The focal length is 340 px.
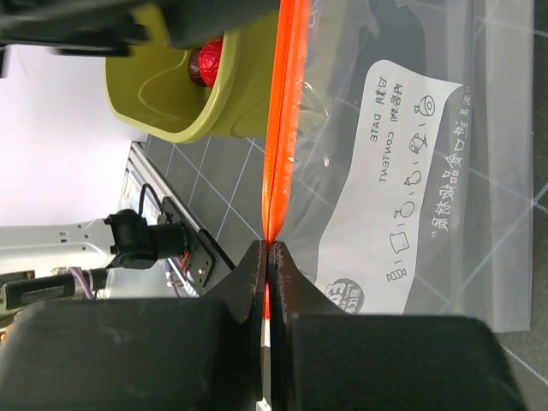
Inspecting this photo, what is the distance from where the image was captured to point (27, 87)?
0.602 metres

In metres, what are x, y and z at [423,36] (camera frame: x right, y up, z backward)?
(0.136, 0.155, -0.305)

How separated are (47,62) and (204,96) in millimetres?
334

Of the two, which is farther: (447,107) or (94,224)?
(94,224)

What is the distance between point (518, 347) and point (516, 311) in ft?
0.094

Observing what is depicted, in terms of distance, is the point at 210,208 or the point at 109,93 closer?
the point at 109,93

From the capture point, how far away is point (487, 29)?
0.269m

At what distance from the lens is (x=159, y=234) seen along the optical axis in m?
0.567

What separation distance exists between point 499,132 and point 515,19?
8.5 cm

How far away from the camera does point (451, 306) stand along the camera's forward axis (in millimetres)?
299

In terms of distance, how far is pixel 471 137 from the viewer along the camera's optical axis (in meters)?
0.281

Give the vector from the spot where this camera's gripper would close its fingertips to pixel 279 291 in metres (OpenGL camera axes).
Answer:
(0.004, -0.005, 0.062)

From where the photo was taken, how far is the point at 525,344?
26.1 centimetres

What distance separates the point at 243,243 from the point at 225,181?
104 millimetres

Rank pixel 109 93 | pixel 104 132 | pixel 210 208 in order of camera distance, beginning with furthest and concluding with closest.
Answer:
pixel 104 132 → pixel 210 208 → pixel 109 93

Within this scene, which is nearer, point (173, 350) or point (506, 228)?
point (173, 350)

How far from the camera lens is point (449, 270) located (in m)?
0.299

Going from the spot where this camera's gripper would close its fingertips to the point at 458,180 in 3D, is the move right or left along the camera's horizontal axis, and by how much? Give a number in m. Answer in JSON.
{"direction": "right", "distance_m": 0.163}

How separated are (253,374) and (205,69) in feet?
1.335

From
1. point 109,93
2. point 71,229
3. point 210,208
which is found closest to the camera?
point 109,93

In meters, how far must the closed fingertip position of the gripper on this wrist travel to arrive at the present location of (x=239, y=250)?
0.375

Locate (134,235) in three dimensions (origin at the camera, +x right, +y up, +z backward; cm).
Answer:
(-21.9, -4.7, -52.1)

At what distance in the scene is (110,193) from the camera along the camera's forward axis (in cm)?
83.3

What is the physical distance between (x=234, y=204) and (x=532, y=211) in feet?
1.223

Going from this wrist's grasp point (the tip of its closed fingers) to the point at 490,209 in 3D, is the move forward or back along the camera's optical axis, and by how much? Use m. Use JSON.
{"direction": "forward", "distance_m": 0.124}

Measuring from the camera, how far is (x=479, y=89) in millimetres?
275

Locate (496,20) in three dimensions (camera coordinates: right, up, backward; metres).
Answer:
(0.176, 0.147, -0.264)
